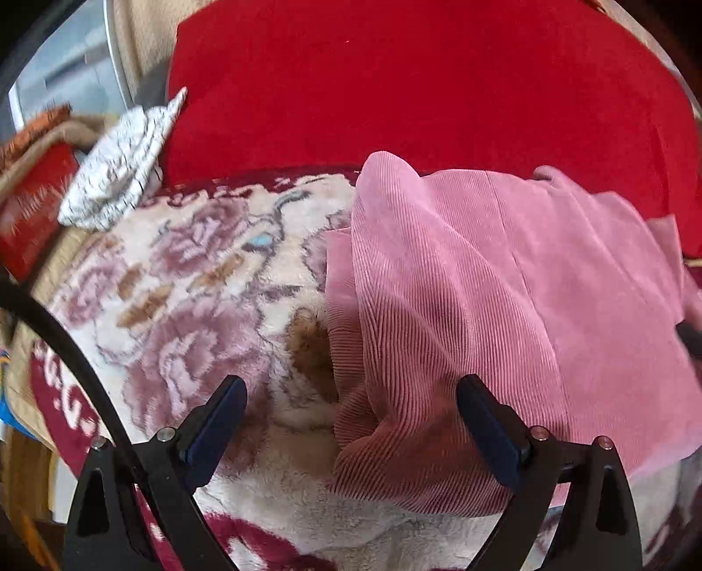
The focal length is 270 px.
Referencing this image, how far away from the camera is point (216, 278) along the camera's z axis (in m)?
0.20

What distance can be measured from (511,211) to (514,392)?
5.85 inches

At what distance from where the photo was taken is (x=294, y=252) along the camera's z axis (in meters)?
0.20

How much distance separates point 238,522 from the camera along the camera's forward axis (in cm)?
9.7

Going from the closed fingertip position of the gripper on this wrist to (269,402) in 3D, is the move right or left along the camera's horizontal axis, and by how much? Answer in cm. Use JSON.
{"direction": "left", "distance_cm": 4.4}

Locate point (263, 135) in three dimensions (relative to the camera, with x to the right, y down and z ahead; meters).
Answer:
(-0.139, -0.269, 0.361)

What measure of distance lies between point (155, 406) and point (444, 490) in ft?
0.58

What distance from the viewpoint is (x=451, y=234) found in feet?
0.51

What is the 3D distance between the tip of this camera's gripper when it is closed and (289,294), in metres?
0.07

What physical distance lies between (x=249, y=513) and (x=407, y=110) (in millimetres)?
450

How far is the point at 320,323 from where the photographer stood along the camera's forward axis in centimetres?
16.3

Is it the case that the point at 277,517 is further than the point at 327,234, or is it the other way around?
the point at 327,234

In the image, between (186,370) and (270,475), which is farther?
(186,370)

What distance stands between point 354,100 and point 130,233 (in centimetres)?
39.7

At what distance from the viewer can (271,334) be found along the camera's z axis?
158mm

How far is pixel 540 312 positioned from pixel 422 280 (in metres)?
0.08

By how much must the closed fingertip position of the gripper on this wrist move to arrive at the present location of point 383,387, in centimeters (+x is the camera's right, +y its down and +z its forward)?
(1.4, 0.1, -2.2)

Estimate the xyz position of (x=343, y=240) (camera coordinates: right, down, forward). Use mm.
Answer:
(-5, -45, 196)

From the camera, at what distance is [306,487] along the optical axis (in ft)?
0.35

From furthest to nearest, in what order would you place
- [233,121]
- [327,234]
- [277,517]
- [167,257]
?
[233,121] → [167,257] → [327,234] → [277,517]

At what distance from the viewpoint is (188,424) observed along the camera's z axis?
7.1cm

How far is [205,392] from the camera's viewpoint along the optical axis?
0.14m

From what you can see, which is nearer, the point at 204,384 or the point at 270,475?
the point at 270,475

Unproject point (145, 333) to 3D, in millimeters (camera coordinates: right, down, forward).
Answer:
(-173, 26, 179)

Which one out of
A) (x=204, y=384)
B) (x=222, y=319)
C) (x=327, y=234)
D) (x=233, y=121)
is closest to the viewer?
(x=204, y=384)

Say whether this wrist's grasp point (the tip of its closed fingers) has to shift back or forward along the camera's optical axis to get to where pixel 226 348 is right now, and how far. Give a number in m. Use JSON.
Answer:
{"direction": "forward", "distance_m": 0.022}

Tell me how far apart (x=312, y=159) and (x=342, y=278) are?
0.28m
